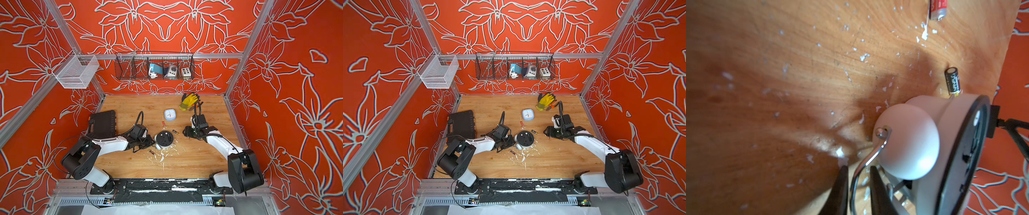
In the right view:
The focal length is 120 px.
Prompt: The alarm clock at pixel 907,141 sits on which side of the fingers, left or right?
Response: Going by the photo, right.

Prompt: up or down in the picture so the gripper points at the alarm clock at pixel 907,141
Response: Shift up, then it points at the alarm clock at pixel 907,141.

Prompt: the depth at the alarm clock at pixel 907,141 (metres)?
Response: Approximately 0.075 metres.

